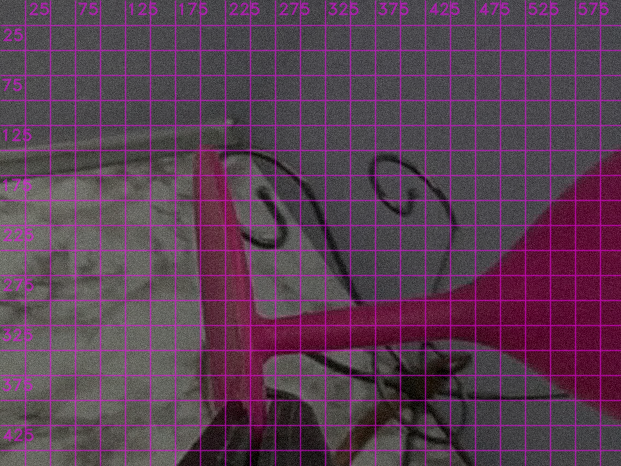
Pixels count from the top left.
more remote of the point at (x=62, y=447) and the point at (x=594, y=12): the point at (x=594, y=12)
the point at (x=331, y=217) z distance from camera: 1002mm
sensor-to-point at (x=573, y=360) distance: 170mm
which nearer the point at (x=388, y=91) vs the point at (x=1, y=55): the point at (x=1, y=55)
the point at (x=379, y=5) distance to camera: 924mm
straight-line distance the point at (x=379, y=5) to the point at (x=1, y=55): 417mm
